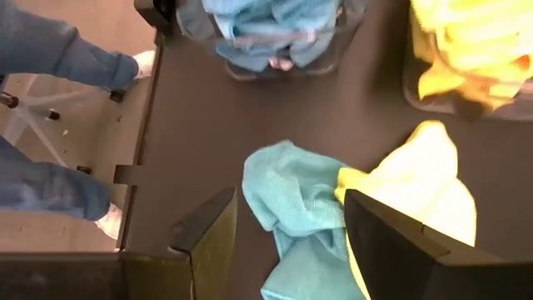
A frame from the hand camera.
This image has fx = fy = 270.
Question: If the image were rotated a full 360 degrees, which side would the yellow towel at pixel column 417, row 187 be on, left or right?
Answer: right

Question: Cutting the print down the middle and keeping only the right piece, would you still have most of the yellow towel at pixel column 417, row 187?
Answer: yes

